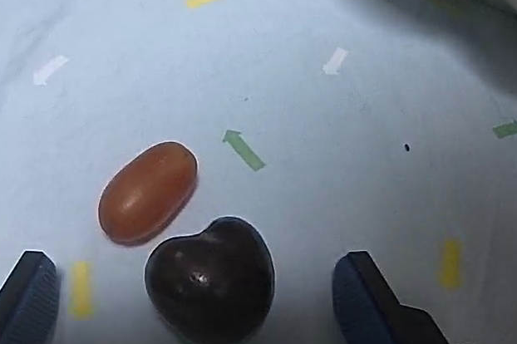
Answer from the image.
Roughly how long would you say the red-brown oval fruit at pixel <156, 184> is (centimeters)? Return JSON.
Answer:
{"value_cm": 3.1}
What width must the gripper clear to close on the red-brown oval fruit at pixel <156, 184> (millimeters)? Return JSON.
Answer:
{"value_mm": 18}
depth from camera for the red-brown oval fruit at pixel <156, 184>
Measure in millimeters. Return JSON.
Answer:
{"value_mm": 128}
